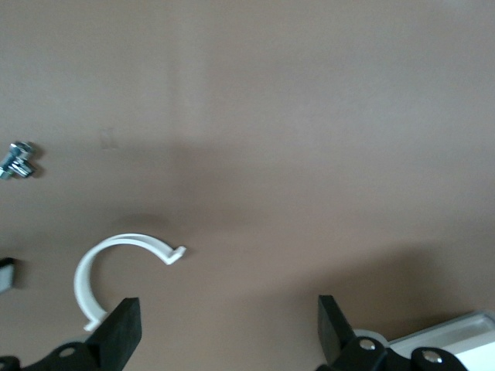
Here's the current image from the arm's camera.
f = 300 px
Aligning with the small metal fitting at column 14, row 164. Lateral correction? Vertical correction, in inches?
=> left 12.5 / up 2.9
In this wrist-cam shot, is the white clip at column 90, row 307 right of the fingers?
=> nope
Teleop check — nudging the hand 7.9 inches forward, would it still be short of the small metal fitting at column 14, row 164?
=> yep
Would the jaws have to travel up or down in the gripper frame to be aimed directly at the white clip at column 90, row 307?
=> down
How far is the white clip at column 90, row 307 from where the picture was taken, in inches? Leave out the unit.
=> 18.0
